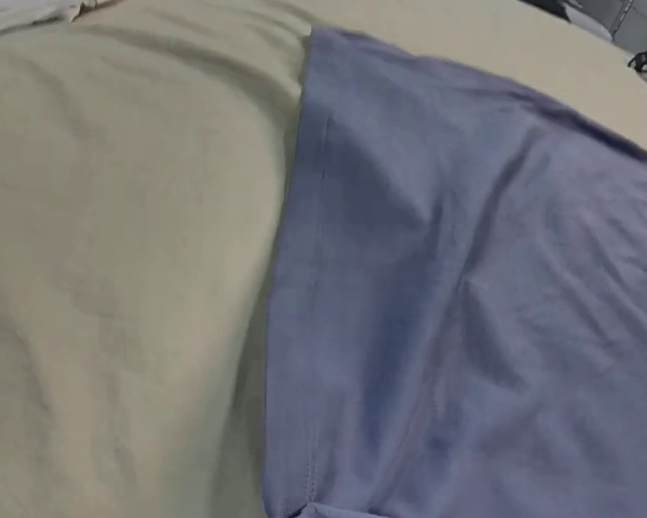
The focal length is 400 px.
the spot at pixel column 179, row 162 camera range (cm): 23
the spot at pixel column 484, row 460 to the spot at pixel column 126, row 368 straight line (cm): 15
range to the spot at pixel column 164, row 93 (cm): 27
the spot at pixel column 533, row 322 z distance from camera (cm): 19
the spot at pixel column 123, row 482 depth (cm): 12
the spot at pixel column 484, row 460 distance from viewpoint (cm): 14
